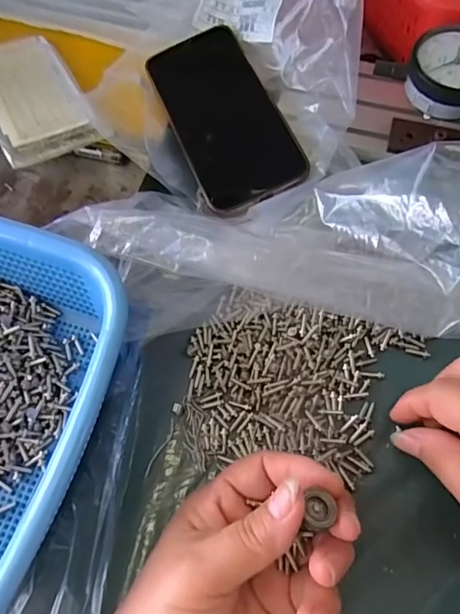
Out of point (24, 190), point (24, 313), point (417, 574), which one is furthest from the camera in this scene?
point (24, 190)

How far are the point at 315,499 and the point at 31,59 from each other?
1.272 feet

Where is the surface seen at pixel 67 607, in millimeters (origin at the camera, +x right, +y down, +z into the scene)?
(-86, 159, 247)

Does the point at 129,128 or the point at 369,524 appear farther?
the point at 129,128

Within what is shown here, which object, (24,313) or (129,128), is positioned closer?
(24,313)

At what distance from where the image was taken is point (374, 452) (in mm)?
282

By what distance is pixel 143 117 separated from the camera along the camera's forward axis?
35.4 cm

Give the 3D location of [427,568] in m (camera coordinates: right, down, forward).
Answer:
(0.107, 0.142, 0.253)

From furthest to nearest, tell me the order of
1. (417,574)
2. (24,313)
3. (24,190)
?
(24,190), (24,313), (417,574)

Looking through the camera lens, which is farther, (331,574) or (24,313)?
(24,313)

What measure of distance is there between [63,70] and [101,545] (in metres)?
0.346

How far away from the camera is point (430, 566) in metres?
0.254

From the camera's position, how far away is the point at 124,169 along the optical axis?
351 mm

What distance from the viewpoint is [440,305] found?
312mm

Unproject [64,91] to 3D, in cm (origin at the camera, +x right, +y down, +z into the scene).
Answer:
(-12.7, -16.5, 35.7)

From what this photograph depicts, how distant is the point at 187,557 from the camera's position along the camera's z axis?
0.206m

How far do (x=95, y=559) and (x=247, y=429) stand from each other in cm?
11.0

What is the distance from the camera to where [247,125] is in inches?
13.66

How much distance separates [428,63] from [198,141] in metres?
0.159

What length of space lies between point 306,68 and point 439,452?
28.2cm

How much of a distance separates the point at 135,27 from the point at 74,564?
1.351ft

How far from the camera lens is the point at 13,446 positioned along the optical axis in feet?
0.907

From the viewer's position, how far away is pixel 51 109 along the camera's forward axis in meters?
0.348
